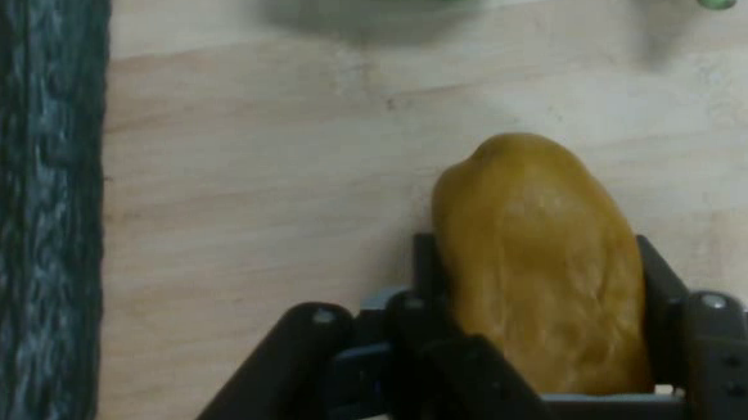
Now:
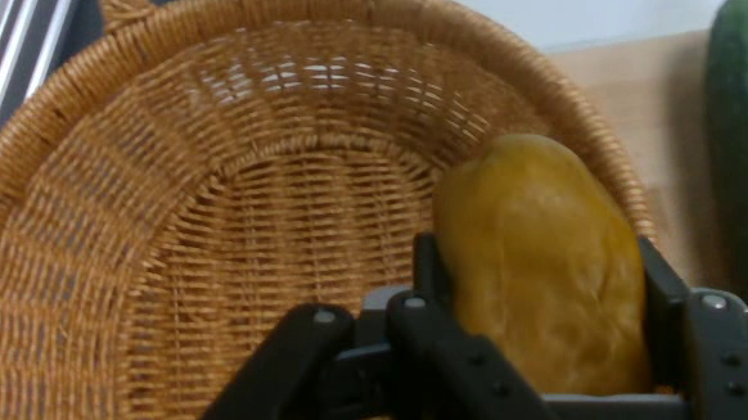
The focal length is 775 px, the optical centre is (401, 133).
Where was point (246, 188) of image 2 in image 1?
out of view
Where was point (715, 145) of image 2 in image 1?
out of view
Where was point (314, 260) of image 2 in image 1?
out of view
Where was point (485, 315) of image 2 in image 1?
moved
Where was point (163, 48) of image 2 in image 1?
out of view
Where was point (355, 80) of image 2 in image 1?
out of view
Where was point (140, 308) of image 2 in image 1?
out of view
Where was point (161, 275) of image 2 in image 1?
out of view
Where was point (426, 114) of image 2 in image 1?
out of view
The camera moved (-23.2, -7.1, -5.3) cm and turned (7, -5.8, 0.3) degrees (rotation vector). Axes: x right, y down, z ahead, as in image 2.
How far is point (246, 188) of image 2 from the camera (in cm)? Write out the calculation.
Match in image 1: out of view, so can't triangulate
Depth ≈ 35.6 cm
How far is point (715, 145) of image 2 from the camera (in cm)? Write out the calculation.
Match in image 1: out of view, so can't triangulate
Depth ≈ 32.0 cm
